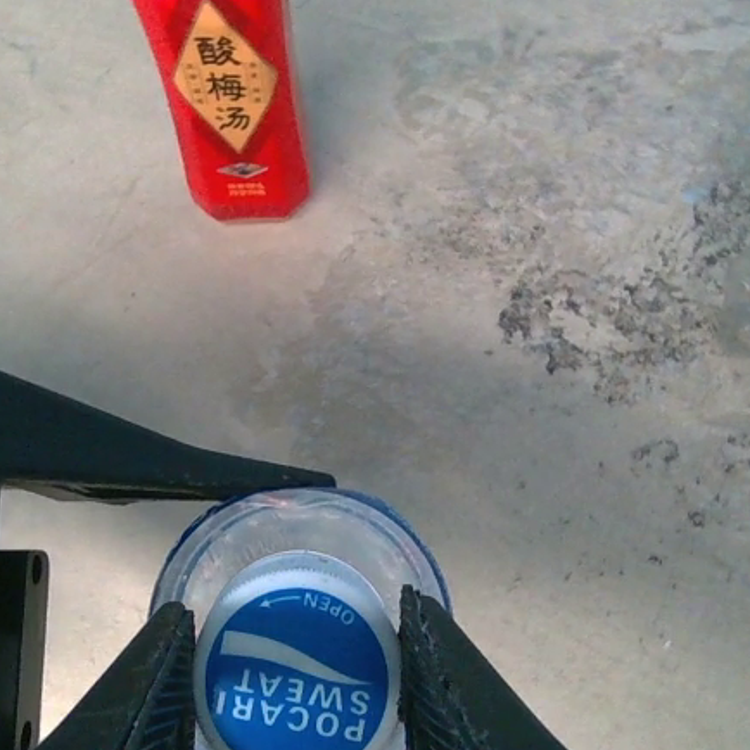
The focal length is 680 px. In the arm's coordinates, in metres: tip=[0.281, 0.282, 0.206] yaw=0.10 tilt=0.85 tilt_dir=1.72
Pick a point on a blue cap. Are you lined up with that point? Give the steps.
Blue cap: at (298, 681)
Where the gripper would land, going straight down: (299, 636)
Offset right in the picture ~ 0.000 m
Offset up in the picture ~ -0.006 m
Picture right, in the arm's axes = (cos(yaw), sin(yaw)) = (cos(0.10), sin(0.10)) = (0.995, 0.100)
Picture up, in the arm's axes = (-sin(yaw), cos(yaw)) = (-0.100, 0.995)
Move = offset right * picture right + offset up * picture up = 0.000 * (0.995, 0.100) + (-0.006) * (-0.100, 0.995) = (0.001, -0.006) m
Target = tip + move = (0.281, 0.282) + (0.001, -0.006) = (0.282, 0.276) m
Distance to move = sqrt(0.001**2 + (-0.006)**2) = 0.006 m
Lined up (within 0.02 m)? 0.006 < 0.02, so yes
